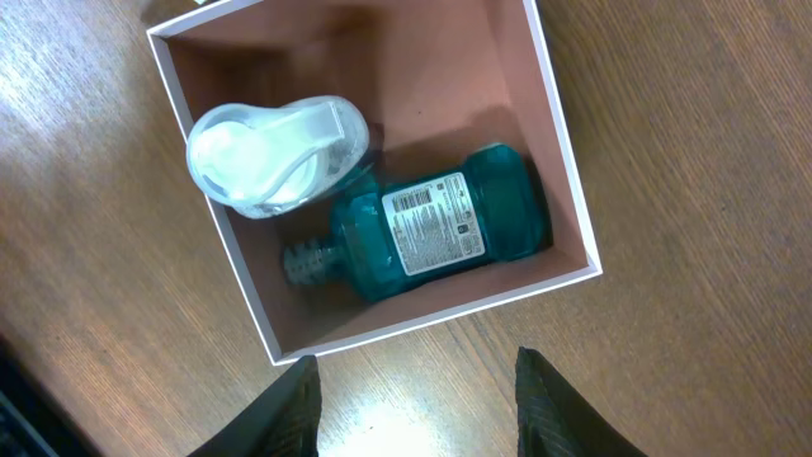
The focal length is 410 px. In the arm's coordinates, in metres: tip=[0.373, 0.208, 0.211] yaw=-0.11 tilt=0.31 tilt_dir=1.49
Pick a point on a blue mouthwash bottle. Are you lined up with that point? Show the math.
Blue mouthwash bottle: pixel (454, 221)
Spot straight below the gripper: (406, 246)
Gap right in the image ≈ 0.031 m
Gap up in the image ≈ 0.017 m
Image right, in the arm's axes = (cos(yaw), sin(yaw)) = (cos(-0.11), sin(-0.11)) = (0.994, -0.110)
Image up, in the arm's axes = (-sin(yaw), cos(yaw)) = (0.110, 0.994)
Move = gap right * image right + gap up * image up = 0.031 * (0.994, -0.110) + 0.017 * (0.110, 0.994) = (0.033, 0.013) m
Target = tip + move = (0.373, 0.208) + (0.033, 0.013) = (0.406, 0.221) m
Distance to move = sqrt(0.033^2 + 0.013^2) = 0.035 m
Lined up (within 0.02 m)? 0.035 >= 0.02, so no
